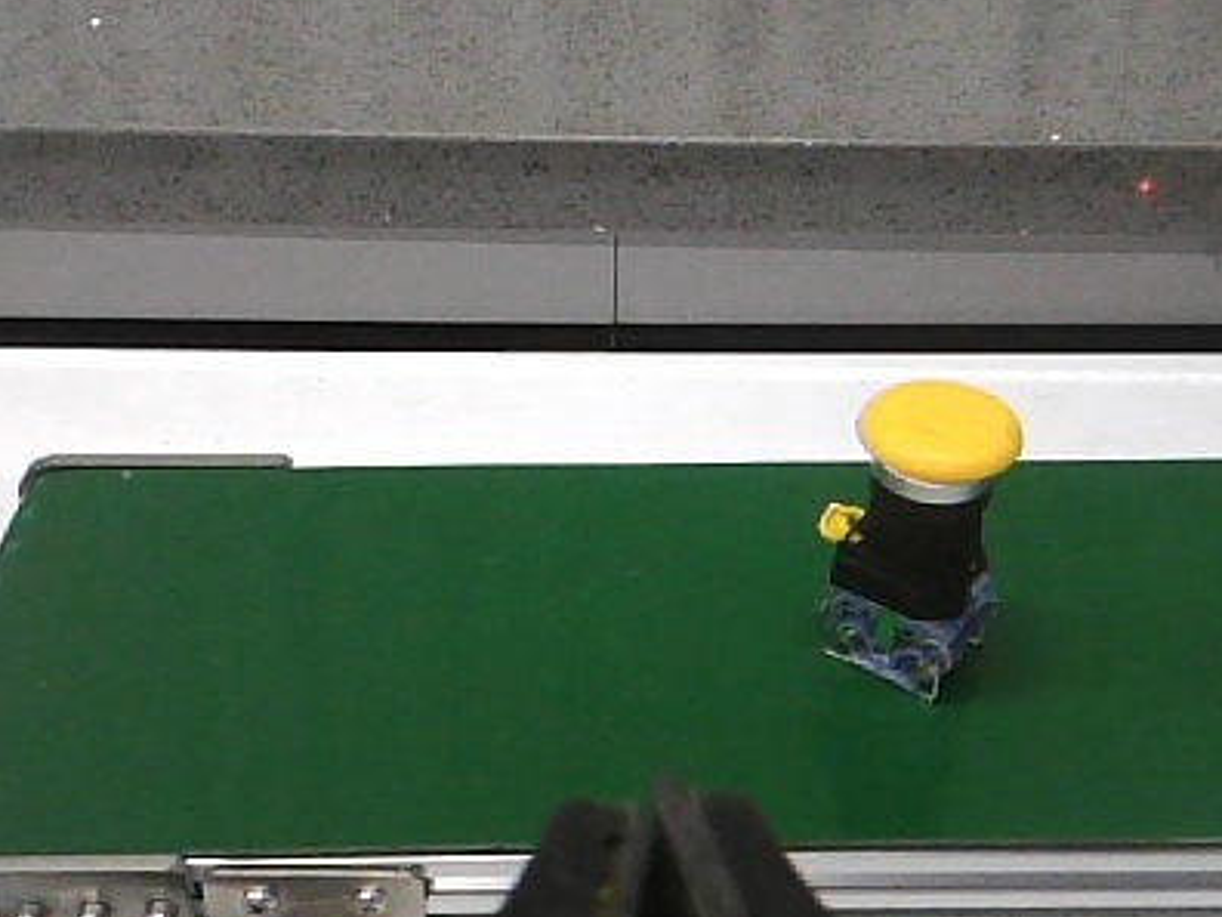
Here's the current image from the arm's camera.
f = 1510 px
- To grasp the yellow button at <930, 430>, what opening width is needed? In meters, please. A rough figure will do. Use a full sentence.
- Side to side, the width of the yellow button at <930, 430> is about 0.04 m.
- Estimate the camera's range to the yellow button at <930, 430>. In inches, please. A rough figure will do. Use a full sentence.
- The estimated depth of the yellow button at <930, 430> from the camera is 13 in.
